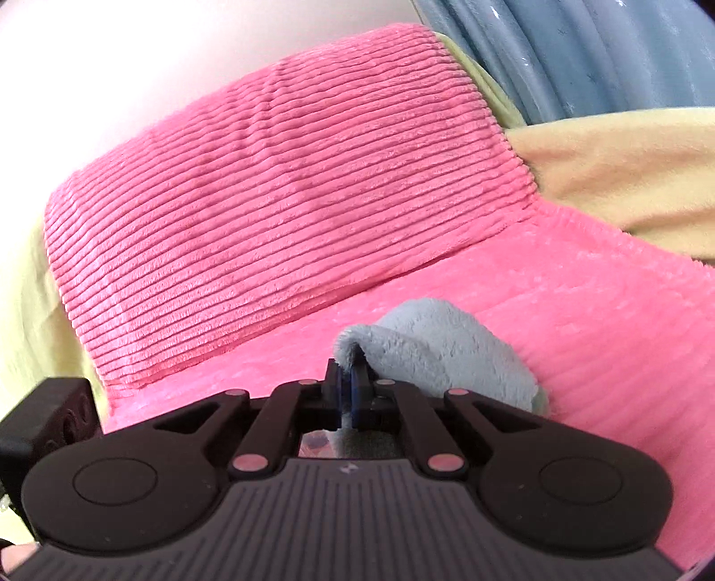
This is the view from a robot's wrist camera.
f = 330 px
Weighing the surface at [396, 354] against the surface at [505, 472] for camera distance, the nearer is the surface at [505, 472].
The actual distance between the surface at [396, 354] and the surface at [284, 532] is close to 3.3 inches.
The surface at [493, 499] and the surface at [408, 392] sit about 2.0 inches from each other.
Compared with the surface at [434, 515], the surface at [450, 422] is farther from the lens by 1.5 inches.
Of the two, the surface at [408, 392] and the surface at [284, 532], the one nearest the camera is the surface at [284, 532].
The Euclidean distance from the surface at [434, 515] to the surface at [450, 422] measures 1.6 inches.
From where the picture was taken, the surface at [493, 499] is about 1.9 inches away.
